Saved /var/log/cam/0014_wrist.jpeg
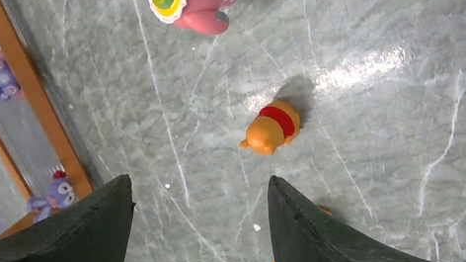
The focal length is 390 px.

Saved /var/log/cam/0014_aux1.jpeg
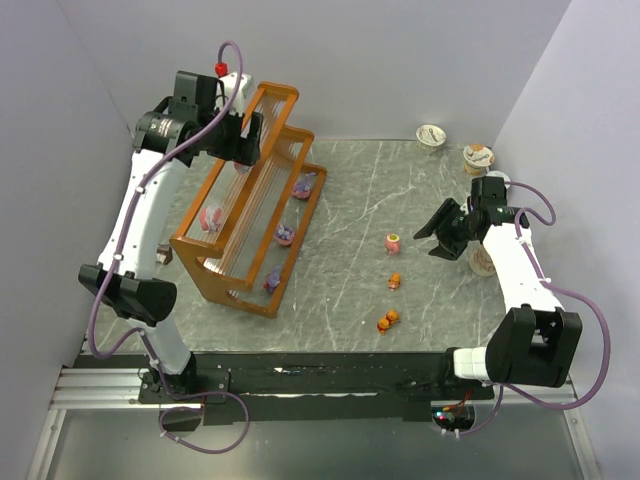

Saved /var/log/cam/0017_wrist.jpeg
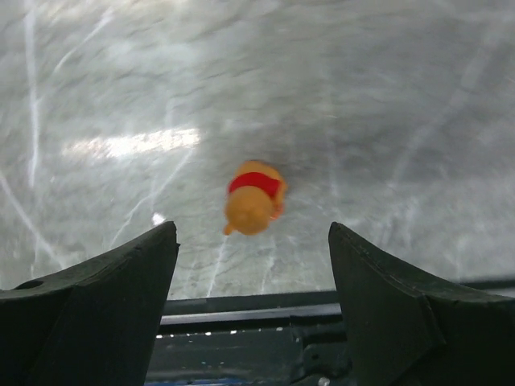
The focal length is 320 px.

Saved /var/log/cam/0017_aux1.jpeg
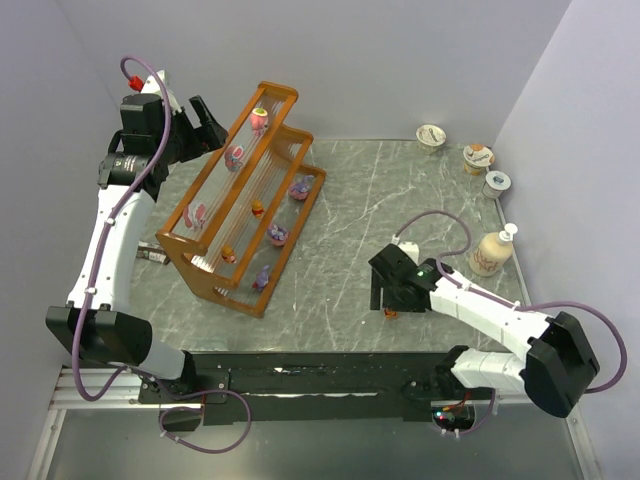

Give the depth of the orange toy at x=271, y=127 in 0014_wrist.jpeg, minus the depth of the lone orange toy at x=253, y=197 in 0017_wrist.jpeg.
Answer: 98 mm
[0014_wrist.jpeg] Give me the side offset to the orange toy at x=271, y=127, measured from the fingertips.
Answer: Right by 43 mm
